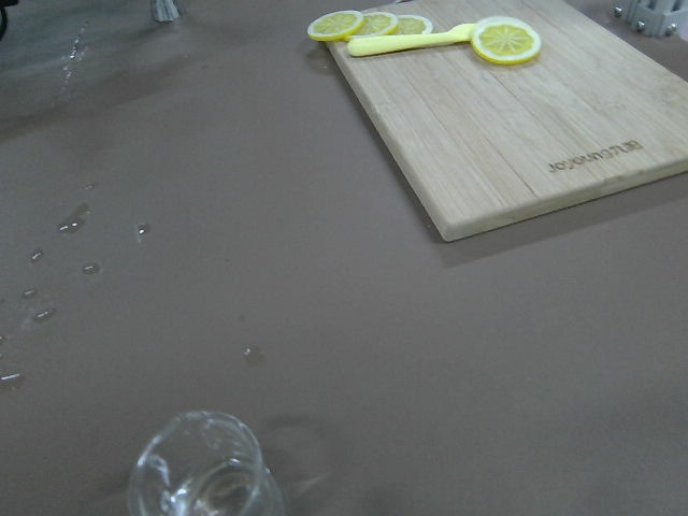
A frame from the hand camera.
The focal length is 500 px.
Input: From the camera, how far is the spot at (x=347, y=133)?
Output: 417 millimetres.
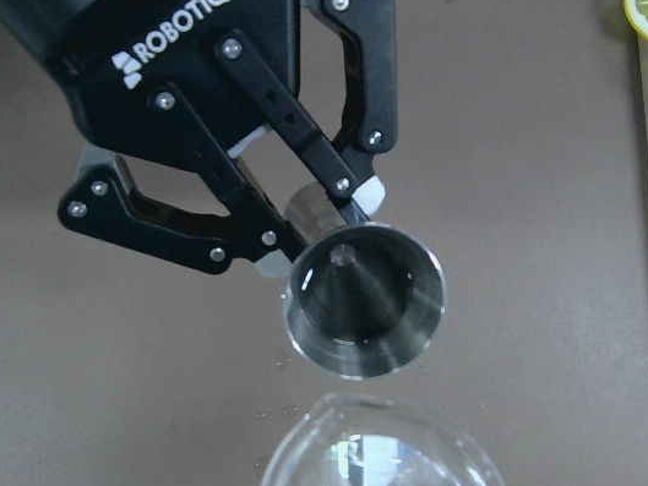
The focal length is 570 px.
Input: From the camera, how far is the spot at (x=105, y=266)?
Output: 368 millimetres.
